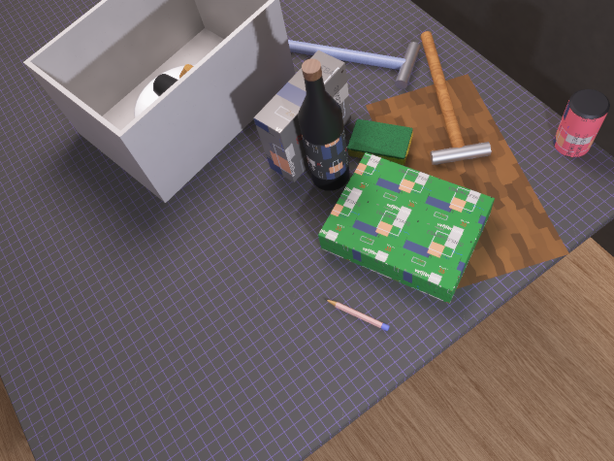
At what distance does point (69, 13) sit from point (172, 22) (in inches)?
14.55

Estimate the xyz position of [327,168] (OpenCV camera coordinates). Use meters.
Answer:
(0.037, -0.114, 1.057)

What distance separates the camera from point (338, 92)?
109.9 cm

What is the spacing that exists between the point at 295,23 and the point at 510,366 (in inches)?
43.85

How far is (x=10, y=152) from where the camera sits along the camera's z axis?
4.219 feet

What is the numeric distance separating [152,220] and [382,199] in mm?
460

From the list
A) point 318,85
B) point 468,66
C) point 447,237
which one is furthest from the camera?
point 468,66

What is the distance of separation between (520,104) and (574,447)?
3.150 ft

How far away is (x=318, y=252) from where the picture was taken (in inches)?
41.98

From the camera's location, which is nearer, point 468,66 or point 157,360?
point 157,360

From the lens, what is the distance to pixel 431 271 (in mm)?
957

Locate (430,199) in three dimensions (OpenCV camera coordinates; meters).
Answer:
(0.218, -0.055, 1.021)

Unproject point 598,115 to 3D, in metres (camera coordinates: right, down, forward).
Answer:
(0.497, -0.195, 0.981)

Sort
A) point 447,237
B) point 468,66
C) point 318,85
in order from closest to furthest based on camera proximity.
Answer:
point 318,85 → point 447,237 → point 468,66

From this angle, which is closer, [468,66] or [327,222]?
[327,222]

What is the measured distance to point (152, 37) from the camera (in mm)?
1282

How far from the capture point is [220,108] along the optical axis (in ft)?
3.716

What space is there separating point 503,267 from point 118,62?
89.9cm

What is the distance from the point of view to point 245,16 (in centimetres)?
120.3

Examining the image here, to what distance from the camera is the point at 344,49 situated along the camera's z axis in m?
1.260

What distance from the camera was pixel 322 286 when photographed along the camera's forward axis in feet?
3.391

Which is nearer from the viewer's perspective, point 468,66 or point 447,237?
point 447,237

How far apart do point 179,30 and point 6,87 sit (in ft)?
1.475
